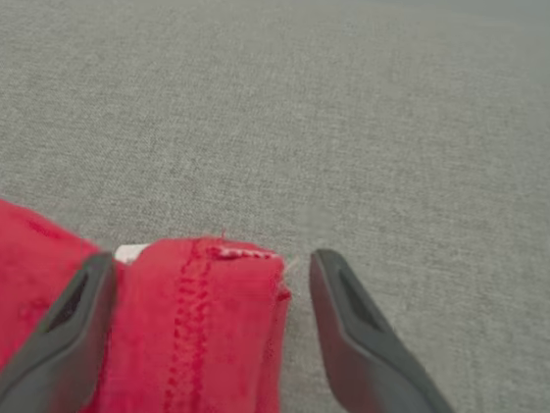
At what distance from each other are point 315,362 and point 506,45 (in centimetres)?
19.3

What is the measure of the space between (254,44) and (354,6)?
7.1 cm

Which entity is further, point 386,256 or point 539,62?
point 539,62

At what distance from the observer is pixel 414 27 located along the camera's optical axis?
0.249m

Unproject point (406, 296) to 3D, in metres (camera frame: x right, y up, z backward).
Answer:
(0.035, -0.025, -0.138)

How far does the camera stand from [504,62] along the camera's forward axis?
233 millimetres

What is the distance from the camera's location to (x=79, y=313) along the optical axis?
83mm

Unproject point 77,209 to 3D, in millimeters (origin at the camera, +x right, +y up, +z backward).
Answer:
(-62, -1, -145)

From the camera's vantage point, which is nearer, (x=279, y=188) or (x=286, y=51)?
(x=279, y=188)

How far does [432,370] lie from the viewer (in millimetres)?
125

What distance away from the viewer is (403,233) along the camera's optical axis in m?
0.153

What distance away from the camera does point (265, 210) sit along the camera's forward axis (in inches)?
6.03

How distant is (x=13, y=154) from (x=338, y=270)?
0.122 meters

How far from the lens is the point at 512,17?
552 mm

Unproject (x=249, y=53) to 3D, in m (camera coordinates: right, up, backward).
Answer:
(-0.012, 0.068, -0.218)

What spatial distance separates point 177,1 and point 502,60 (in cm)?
15.8

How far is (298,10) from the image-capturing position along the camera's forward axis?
254 millimetres

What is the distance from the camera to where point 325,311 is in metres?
0.094

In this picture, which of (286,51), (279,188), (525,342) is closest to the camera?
(525,342)

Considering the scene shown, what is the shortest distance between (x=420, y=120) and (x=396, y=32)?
0.072 metres

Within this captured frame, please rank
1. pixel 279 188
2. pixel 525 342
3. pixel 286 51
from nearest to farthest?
1. pixel 525 342
2. pixel 279 188
3. pixel 286 51

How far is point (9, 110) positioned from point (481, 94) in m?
0.188

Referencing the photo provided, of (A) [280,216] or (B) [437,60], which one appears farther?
(B) [437,60]
